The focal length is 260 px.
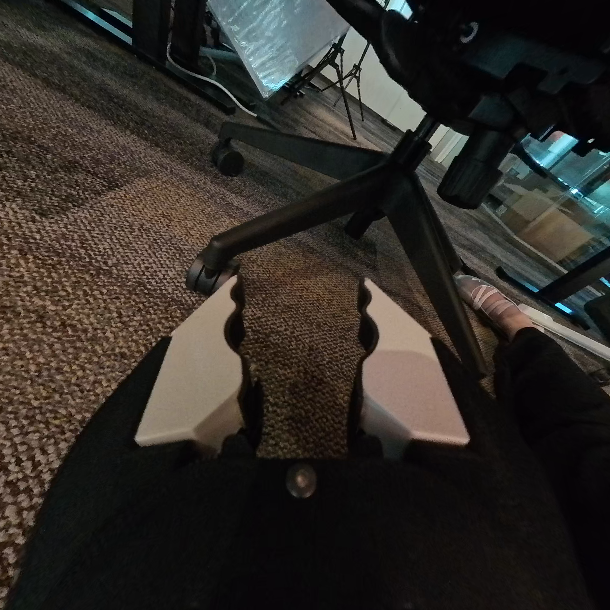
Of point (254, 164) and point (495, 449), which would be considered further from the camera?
point (254, 164)

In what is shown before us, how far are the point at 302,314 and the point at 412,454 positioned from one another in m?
0.344

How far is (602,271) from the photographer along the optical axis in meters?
1.060

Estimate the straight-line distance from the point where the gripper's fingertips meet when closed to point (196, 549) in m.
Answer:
0.125

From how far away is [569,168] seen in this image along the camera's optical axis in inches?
154.22

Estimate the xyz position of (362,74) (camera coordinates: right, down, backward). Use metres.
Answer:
(0.939, -3.795, -4.214)

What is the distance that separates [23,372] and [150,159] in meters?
0.431

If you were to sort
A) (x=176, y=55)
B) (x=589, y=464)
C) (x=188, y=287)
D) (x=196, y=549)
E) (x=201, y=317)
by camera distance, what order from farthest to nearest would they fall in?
1. (x=176, y=55)
2. (x=589, y=464)
3. (x=188, y=287)
4. (x=201, y=317)
5. (x=196, y=549)

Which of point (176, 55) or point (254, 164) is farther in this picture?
point (176, 55)

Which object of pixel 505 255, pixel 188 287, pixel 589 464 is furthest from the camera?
pixel 505 255

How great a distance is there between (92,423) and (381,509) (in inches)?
2.70

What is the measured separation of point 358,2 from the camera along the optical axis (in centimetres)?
33.3

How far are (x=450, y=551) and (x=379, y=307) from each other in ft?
0.251

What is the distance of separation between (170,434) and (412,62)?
0.417 metres

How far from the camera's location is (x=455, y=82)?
0.974 feet

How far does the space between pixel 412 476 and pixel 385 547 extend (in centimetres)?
1.3

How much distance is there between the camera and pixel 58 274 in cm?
26.9

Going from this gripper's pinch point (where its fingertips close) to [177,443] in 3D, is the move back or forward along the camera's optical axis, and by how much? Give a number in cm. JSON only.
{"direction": "back", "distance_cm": 9.2}

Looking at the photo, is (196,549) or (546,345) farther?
(546,345)

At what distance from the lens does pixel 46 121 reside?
1.355 feet

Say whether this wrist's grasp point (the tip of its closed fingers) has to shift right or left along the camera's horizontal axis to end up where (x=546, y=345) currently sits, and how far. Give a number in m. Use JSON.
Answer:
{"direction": "right", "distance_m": 0.517}

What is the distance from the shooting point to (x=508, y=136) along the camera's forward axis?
0.316 m

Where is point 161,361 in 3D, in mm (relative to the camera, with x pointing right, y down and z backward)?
(-46, 18, -81)

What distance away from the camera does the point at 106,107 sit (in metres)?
0.528

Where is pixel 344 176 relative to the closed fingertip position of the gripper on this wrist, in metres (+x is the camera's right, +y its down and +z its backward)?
(0.073, -0.219, -0.315)

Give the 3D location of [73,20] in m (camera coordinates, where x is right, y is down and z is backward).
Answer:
(-0.680, -0.836, -0.752)

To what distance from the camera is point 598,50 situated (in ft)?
0.680
